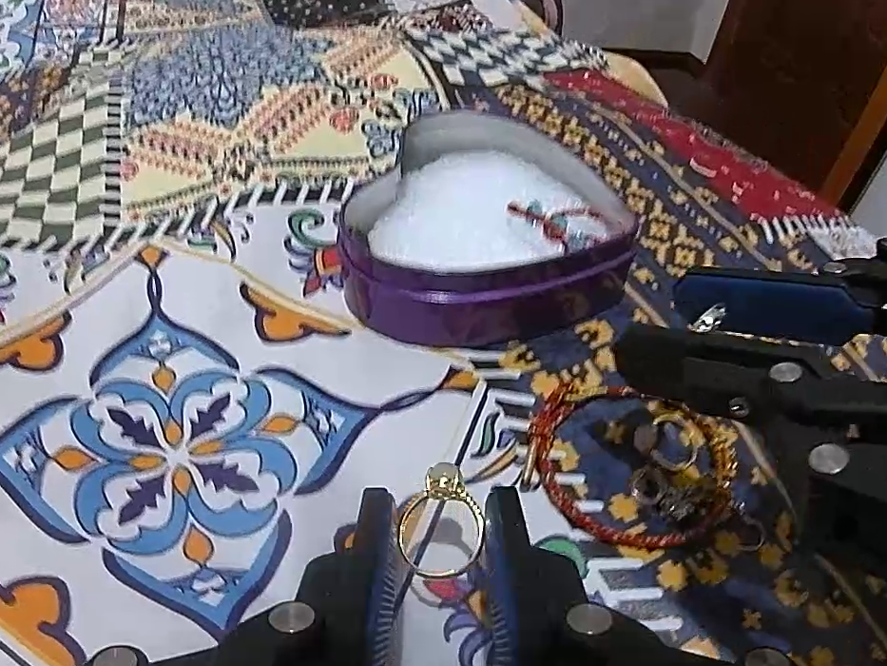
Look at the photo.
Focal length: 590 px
Prompt: Could a parallel gripper set to 7 inches close around the purple heart-shaped jewelry box? Return a boolean.
Response: true

